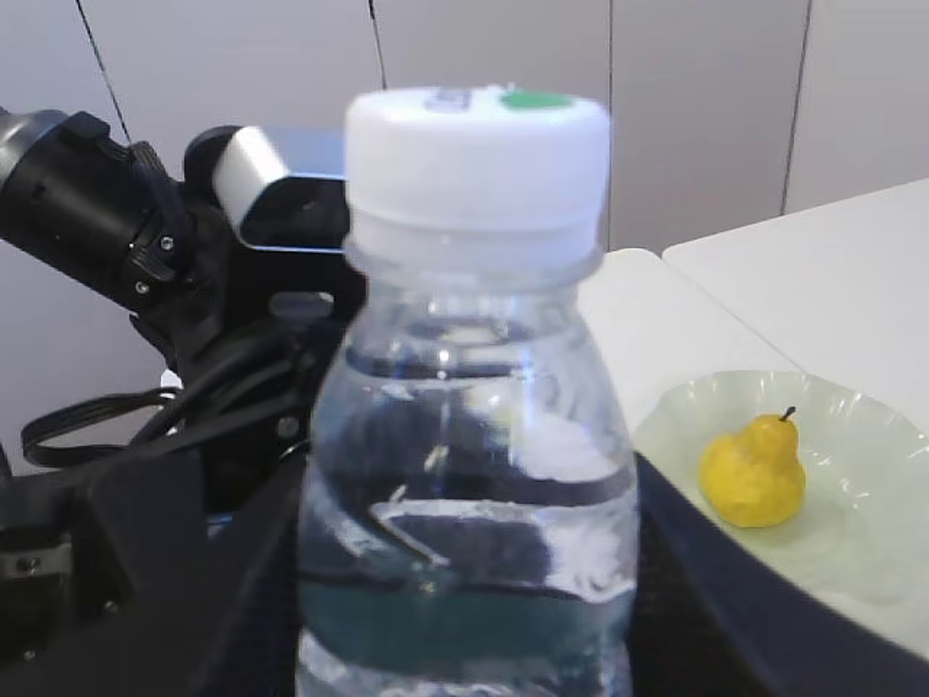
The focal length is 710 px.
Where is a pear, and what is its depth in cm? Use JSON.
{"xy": [752, 479], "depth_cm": 53.4}
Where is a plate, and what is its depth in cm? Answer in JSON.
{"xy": [852, 548], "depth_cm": 53.8}
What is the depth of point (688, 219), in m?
1.567
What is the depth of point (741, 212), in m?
1.593
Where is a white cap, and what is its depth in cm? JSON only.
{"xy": [485, 177], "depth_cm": 9.5}
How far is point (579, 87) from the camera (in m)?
1.311
